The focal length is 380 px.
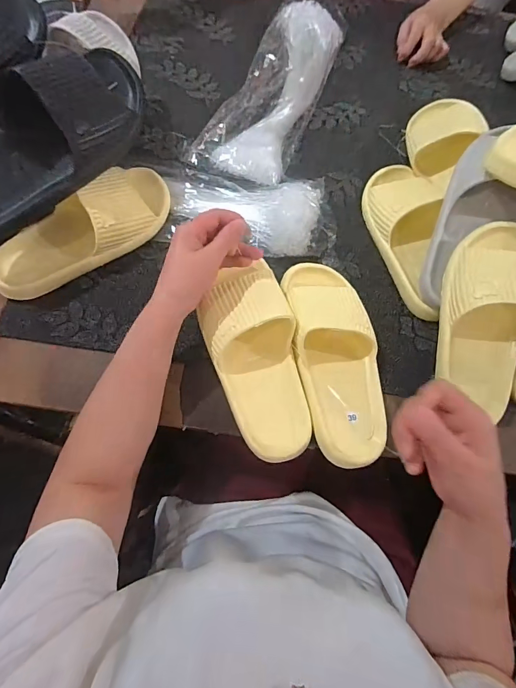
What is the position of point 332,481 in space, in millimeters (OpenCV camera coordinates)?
(110, 202, 562)

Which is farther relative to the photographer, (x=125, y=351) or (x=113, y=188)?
(x=113, y=188)

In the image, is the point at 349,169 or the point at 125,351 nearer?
the point at 125,351

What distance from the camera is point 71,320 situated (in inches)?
18.86

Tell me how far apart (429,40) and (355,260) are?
1.645 feet

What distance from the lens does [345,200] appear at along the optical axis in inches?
23.40

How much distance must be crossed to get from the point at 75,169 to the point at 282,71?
0.42 meters

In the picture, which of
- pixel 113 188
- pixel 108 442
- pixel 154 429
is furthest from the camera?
pixel 113 188

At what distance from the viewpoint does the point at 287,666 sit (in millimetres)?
255

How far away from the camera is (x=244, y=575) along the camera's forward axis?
328 millimetres

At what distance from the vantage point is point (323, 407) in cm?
43.6

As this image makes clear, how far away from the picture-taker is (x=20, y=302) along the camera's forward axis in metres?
0.49

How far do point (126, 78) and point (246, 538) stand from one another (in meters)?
0.57

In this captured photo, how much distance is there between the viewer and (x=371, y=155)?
0.63 m

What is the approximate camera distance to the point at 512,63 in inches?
28.37

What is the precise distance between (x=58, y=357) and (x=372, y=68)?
0.76m

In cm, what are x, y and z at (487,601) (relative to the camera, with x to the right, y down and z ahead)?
(21.1, 23.7, 35.0)

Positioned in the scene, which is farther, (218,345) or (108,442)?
(218,345)

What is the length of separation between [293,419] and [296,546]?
0.15 meters

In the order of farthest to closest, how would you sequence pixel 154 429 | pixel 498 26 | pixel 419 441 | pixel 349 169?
pixel 498 26
pixel 349 169
pixel 154 429
pixel 419 441

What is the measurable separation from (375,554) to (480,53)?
3.032 ft

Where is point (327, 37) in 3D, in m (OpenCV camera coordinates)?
(0.127, -0.565, 0.703)

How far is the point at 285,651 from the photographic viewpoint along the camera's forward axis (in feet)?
0.87
